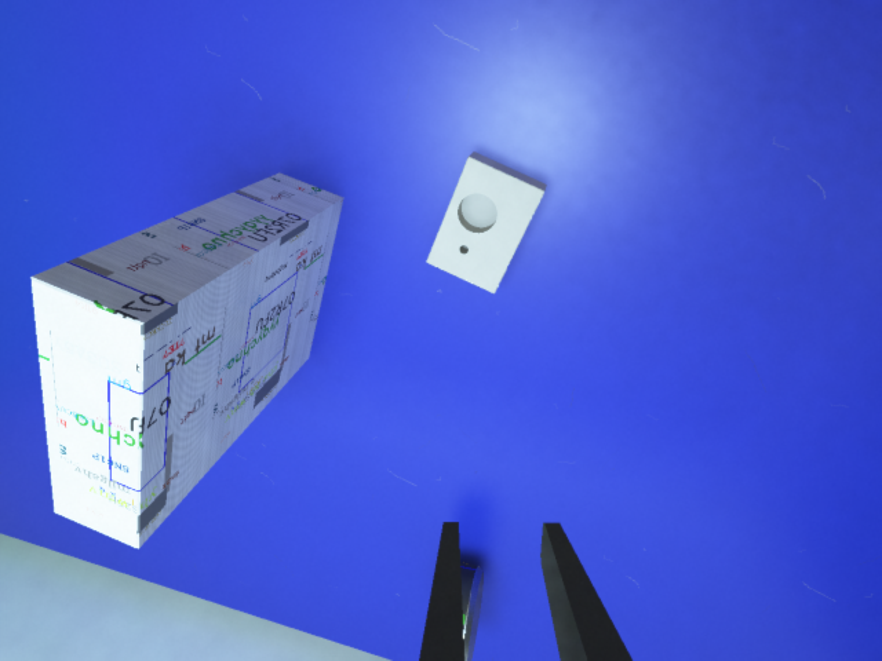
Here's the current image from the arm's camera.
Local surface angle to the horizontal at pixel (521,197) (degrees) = 0
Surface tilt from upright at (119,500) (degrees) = 90
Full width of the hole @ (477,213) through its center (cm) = 2.3
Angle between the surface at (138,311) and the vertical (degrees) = 1
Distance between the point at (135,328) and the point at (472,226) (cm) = 19.6
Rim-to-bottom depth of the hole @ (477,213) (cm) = 1.1
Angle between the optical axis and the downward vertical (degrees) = 31
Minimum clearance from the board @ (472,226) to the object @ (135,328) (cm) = 6.5
